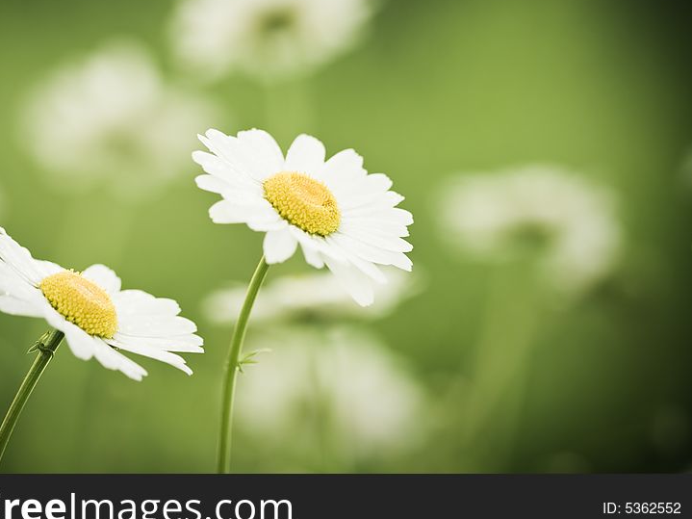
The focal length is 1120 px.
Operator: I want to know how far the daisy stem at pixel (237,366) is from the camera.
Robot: ~21.0 centimeters
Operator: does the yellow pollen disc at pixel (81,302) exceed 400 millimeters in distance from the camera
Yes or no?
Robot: No
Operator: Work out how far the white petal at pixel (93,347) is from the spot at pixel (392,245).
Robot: ~6.2 centimeters
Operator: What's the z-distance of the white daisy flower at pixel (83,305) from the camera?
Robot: ~20.7 centimeters
